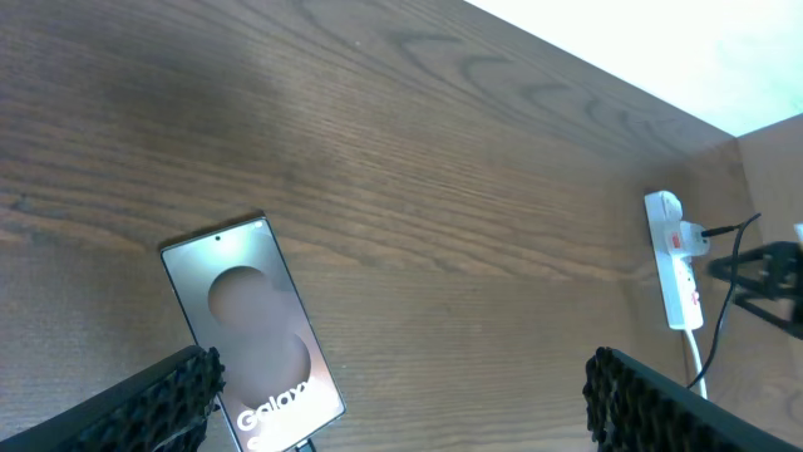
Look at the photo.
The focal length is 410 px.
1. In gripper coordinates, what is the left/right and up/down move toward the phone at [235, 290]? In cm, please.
Left by 12.0 centimetres; down by 9.6 centimetres
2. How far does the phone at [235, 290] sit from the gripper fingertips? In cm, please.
Roughly 22.8 centimetres
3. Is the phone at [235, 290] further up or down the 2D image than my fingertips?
Up
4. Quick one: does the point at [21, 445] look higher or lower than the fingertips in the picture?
Lower
